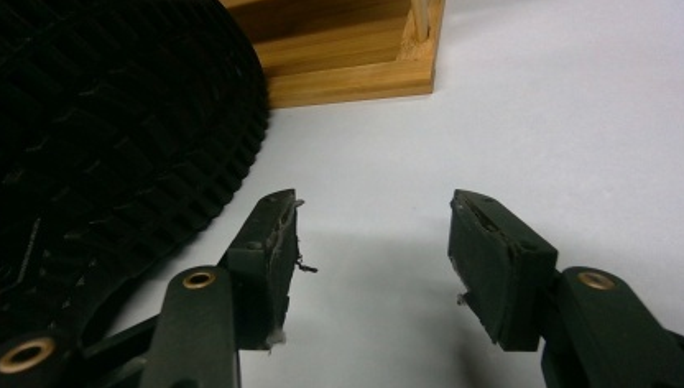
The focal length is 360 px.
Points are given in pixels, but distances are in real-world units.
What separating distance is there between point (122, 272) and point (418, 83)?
15.8cm

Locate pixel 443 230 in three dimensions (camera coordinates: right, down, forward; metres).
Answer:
(0.038, 0.014, 0.133)

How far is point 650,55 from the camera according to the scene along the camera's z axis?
156mm

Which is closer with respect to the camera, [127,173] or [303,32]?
[127,173]

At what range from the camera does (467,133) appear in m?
0.159

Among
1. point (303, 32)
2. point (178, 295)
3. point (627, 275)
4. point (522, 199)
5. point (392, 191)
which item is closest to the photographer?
point (178, 295)

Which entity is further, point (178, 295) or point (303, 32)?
point (303, 32)

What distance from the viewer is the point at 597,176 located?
0.418 ft

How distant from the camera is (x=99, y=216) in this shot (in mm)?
132

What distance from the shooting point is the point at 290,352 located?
12.1cm

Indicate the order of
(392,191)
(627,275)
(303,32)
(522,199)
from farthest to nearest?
1. (303,32)
2. (392,191)
3. (522,199)
4. (627,275)

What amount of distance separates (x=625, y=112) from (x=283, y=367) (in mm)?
162

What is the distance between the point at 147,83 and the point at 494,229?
0.138 m

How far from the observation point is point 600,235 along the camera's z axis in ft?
0.376

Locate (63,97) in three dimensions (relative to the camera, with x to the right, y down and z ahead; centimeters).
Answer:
(-9.4, -3.3, 12.0)

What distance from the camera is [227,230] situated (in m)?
0.166

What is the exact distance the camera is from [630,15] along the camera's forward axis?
176 millimetres

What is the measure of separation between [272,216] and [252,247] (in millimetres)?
14

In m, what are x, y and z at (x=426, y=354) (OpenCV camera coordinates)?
(0.026, 0.049, 0.108)

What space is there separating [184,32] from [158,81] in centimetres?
3.0

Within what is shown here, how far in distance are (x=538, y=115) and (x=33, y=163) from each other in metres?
0.190

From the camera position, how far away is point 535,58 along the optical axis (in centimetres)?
17.7

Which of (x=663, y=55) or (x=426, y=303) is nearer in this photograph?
(x=426, y=303)
